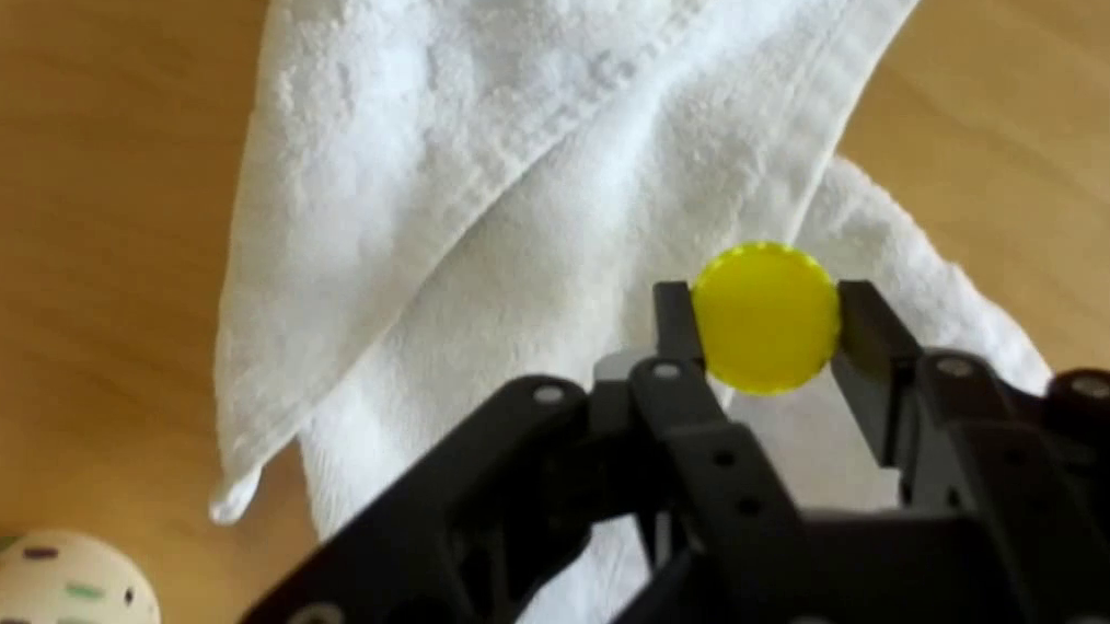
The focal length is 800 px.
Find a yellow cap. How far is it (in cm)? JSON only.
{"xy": [762, 291], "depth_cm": 16.0}
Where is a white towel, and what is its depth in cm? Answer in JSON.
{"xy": [587, 18], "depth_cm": 15.3}
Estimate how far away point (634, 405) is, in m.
0.120
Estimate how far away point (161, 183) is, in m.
0.197
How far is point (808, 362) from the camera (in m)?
0.159
